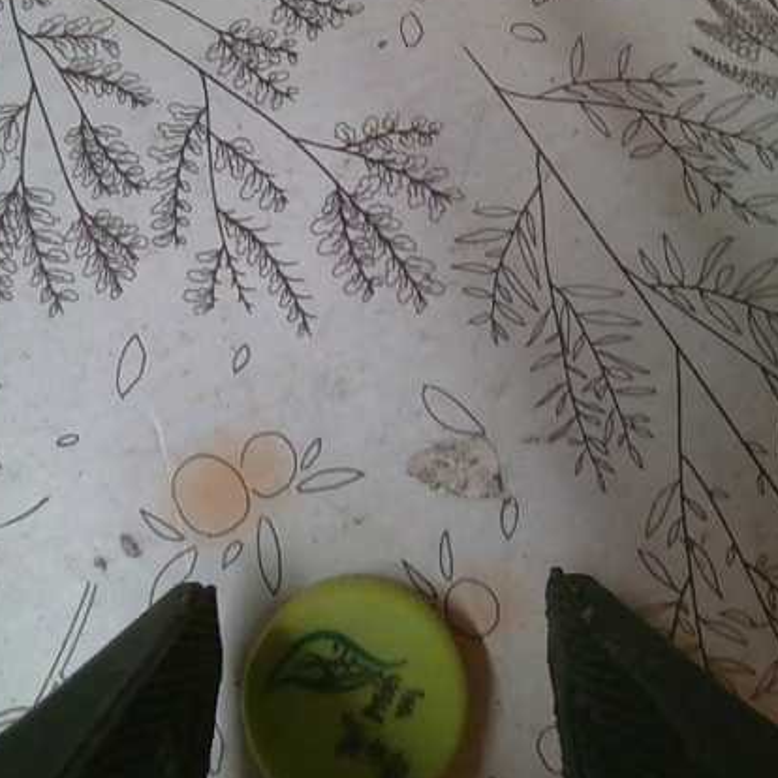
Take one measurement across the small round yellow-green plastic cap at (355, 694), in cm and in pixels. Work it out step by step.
Real span: about 2.9 cm
Edges: (243, 694), (466, 694)
Apparent span = 466 - 243 = 223 px
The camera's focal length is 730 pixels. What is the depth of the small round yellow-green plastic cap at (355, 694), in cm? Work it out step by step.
Depth = focal length * real span / apparent span = 730 * 2.9 / 223 = 9.5 cm
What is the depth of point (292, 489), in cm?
11.0
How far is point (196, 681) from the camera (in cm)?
8.5
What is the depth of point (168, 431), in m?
0.113
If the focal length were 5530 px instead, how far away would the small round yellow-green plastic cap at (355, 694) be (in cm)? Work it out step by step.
Depth = focal length * real span / apparent span = 5530 * 2.9 / 223 = 71.9 cm
